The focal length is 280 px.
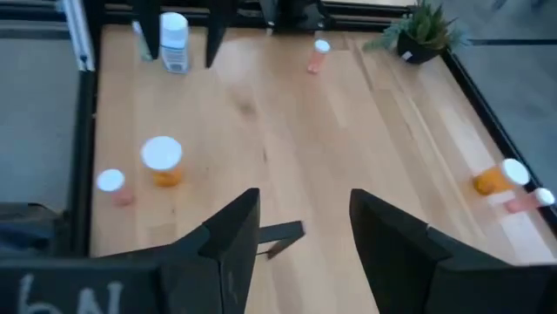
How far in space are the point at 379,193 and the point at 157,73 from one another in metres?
0.413

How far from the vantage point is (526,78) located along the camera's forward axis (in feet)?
7.242

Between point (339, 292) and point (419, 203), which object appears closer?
point (339, 292)

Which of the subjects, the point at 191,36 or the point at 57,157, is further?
the point at 191,36

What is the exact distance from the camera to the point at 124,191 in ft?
1.098

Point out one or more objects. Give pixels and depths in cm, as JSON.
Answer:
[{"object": "white bottle", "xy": [174, 43], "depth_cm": 42.6}]

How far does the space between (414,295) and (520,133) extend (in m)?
2.428

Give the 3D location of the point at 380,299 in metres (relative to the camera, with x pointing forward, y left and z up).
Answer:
(0.082, -0.030, -0.041)

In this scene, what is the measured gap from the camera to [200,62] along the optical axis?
0.499m

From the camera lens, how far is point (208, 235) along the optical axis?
6.8 centimetres

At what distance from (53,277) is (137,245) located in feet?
1.167

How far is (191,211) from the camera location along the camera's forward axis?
1.239 feet

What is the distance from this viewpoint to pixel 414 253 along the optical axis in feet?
0.212

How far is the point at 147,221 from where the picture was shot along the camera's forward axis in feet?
1.183

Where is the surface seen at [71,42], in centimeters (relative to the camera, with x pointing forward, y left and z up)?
(45.3, 33.5, 18.5)

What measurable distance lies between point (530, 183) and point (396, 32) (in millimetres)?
393

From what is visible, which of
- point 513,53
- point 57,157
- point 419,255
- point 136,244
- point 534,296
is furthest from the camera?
point 513,53

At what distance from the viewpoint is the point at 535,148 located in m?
1.849
